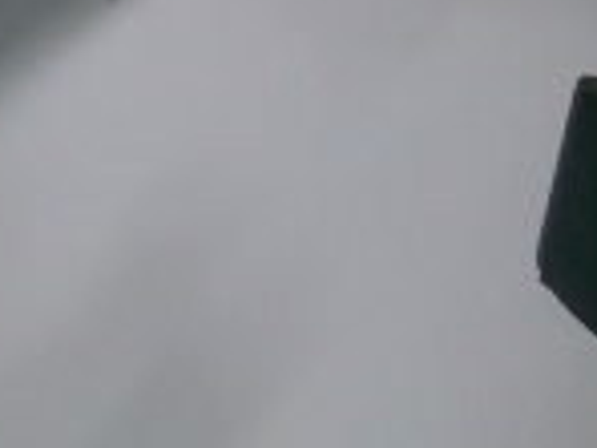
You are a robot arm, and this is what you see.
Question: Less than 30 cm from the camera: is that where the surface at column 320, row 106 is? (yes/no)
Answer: yes

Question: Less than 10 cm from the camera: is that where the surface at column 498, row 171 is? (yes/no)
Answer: no

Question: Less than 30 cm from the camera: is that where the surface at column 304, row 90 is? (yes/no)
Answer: yes

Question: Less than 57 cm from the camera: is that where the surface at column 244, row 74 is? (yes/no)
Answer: yes

